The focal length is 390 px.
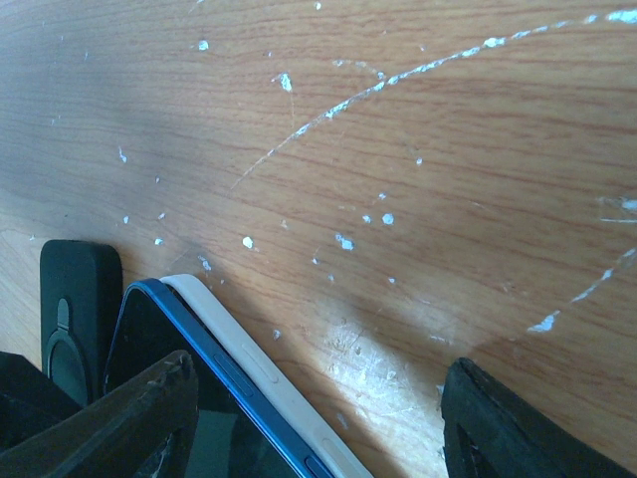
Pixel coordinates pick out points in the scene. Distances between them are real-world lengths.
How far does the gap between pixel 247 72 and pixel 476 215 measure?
93mm

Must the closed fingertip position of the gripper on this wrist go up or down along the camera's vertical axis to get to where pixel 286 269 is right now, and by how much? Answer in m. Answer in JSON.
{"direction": "up", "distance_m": 0.022}

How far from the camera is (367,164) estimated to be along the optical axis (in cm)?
11.0

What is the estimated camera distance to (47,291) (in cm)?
22.0

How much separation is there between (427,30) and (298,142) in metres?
0.049

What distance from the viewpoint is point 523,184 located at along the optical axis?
8.7cm

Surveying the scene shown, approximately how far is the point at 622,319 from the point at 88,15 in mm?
263

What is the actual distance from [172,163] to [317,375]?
106 millimetres

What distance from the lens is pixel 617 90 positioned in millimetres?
76

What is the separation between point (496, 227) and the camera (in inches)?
3.56

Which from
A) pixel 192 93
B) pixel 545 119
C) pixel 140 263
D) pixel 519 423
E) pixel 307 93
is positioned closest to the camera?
pixel 519 423

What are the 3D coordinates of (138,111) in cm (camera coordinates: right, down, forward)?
(-8.3, -5.8, 17.9)

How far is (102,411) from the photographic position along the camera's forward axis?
62 mm

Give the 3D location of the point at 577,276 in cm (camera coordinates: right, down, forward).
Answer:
(5.5, 0.8, 8.1)

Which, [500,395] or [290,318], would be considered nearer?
[500,395]

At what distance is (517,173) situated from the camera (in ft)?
0.287

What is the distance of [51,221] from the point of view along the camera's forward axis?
24.4 centimetres

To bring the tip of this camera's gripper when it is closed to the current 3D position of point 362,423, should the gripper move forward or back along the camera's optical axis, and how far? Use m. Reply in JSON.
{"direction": "forward", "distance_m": 0.018}

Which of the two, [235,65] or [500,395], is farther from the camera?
[235,65]

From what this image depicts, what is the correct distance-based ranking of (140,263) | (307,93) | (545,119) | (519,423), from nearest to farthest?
(519,423) → (545,119) → (307,93) → (140,263)

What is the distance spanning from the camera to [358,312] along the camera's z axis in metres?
0.113

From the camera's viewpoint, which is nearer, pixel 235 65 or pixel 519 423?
pixel 519 423

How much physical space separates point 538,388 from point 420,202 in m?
0.051

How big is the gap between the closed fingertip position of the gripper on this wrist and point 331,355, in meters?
0.024

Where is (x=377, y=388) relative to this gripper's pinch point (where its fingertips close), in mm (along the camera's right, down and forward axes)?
(15, 11, 15)

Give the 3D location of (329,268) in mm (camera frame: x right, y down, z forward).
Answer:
(4, 10, 119)

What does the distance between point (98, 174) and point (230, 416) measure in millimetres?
152
